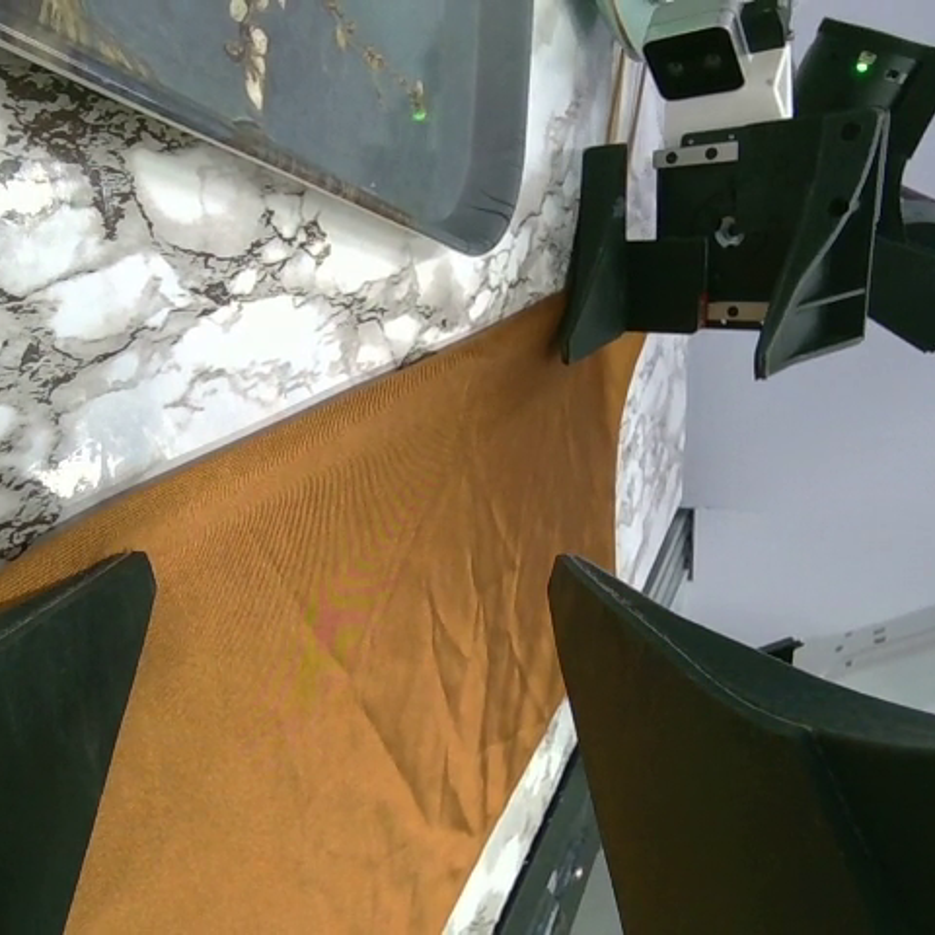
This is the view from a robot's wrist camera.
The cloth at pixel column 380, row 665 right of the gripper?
yes

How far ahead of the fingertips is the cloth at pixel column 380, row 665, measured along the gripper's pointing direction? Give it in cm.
3.2 cm

